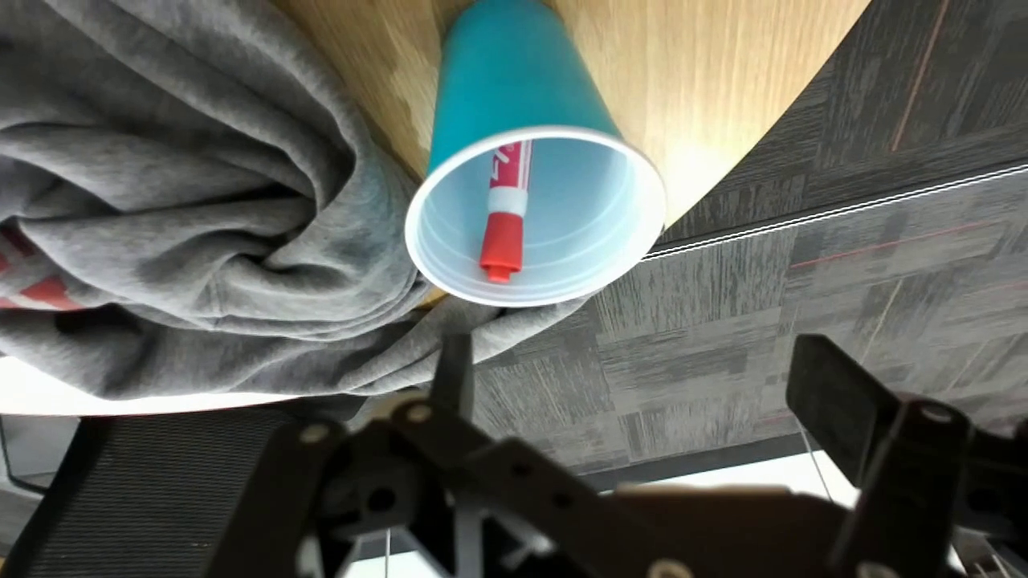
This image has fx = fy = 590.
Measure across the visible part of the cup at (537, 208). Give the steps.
Real size ~ 10.9 cm
Endpoints: (516, 307), (573, 45)
Apparent size = sqrt((573 - 516)**2 + (307 - 45)**2) = 268 px
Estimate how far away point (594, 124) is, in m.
0.188
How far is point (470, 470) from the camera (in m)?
0.091
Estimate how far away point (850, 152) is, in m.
1.354
